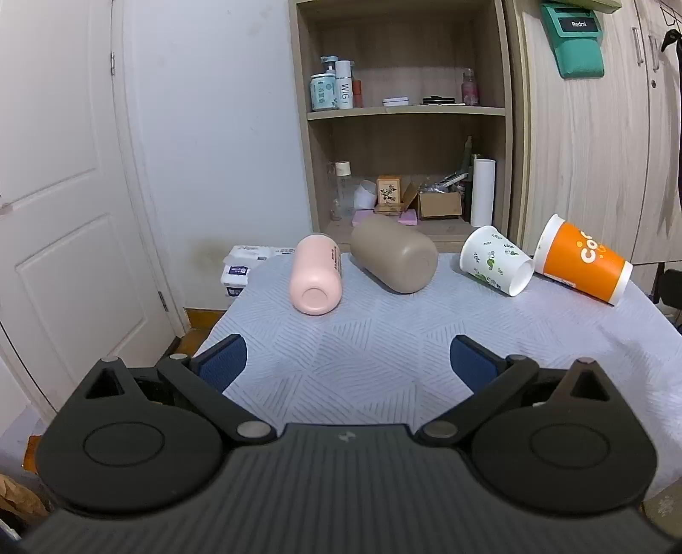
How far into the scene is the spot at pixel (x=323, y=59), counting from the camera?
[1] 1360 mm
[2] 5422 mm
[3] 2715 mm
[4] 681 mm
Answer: [4] 681 mm
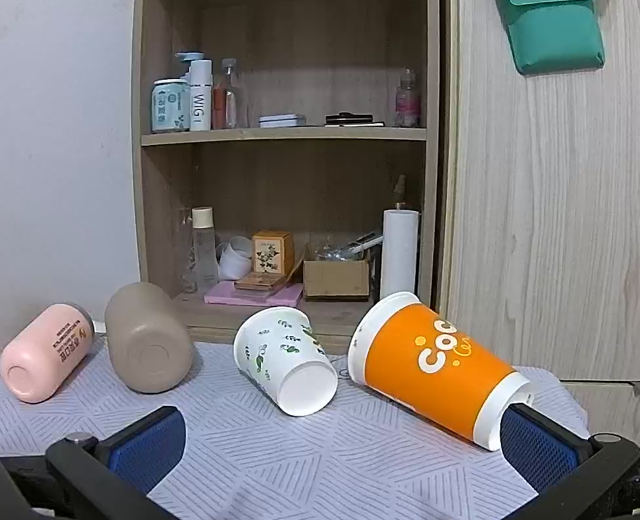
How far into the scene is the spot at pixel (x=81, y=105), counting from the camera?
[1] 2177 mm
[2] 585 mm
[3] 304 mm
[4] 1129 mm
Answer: [4] 1129 mm
